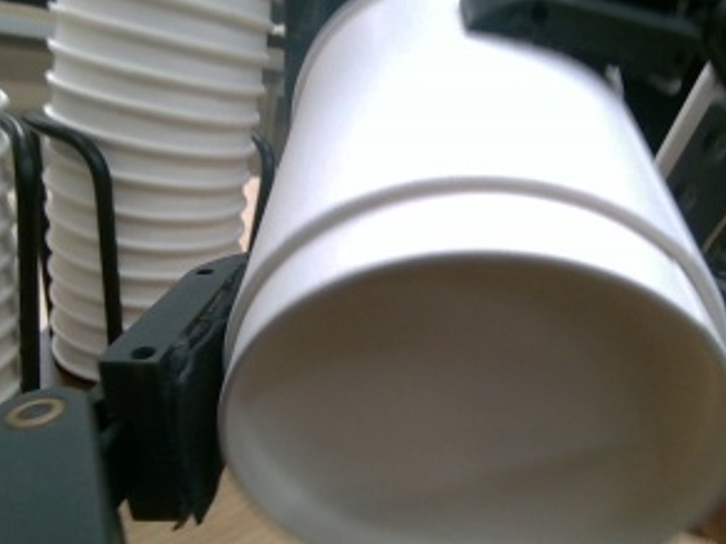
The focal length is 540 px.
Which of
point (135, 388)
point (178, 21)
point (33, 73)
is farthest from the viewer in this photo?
point (33, 73)

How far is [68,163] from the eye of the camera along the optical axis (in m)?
0.225

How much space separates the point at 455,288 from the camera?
2.52 inches

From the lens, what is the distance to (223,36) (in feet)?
0.716

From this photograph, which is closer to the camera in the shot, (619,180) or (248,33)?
(619,180)

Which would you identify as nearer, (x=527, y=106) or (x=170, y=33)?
(x=527, y=106)

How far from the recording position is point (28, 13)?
136.6 centimetres

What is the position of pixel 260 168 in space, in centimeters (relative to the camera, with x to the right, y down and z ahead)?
(-5.0, -5.1, 27.3)

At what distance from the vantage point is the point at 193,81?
0.217m

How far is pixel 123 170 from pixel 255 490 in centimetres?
18.0

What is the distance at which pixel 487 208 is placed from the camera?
0.061 meters

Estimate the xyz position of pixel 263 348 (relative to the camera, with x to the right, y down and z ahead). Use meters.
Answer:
(-0.012, 0.010, 0.069)

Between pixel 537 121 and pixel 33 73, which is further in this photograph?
pixel 33 73

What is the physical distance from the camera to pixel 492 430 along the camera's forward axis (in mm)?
76

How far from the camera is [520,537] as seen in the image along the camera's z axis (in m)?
0.083

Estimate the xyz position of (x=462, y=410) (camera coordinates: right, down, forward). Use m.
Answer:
(0.014, 0.019, 0.075)

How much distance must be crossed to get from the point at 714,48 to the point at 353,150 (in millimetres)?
69

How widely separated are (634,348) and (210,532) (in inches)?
7.76

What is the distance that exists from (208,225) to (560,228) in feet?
0.694

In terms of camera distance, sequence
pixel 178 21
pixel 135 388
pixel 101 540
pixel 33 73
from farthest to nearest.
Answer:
pixel 33 73 → pixel 178 21 → pixel 135 388 → pixel 101 540

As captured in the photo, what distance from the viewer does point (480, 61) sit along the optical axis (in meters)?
0.083

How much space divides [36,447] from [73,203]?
19.1 centimetres

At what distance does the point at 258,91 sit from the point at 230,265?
168mm
